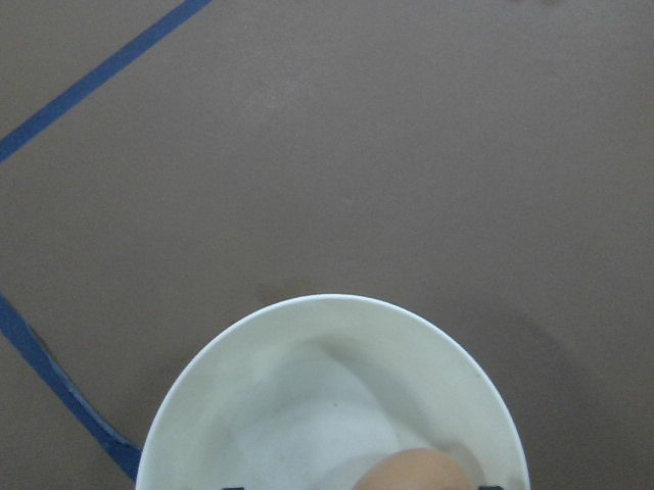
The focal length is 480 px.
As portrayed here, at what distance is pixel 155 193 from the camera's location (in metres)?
0.22

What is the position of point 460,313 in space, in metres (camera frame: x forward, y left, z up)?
(0.209, -0.058, -0.029)

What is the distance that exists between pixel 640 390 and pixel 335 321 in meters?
0.14

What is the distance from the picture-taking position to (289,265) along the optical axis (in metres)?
0.21

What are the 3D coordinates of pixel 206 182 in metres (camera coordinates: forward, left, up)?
(0.222, 0.056, 0.031)

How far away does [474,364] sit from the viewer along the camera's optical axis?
15.8cm

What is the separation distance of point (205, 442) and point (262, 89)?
0.16 metres

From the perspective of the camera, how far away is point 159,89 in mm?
235

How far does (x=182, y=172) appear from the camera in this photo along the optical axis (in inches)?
8.77

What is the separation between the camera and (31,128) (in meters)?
0.23

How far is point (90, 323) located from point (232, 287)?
0.200ft

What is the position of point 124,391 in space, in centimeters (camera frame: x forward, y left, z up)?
(19.4, 8.3, -5.9)

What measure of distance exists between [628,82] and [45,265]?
30.0cm

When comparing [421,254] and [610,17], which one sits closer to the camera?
[421,254]

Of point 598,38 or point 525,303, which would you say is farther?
point 598,38

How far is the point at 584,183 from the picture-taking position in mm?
230

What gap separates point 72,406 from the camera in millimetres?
191

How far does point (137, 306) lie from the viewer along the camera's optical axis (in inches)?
8.02

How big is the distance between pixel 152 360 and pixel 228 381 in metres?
0.04

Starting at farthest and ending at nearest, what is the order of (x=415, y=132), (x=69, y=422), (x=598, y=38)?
(x=598, y=38) → (x=415, y=132) → (x=69, y=422)

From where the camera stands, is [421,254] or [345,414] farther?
[421,254]

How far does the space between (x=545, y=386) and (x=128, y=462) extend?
0.17m

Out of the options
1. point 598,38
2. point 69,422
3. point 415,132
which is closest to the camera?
point 69,422
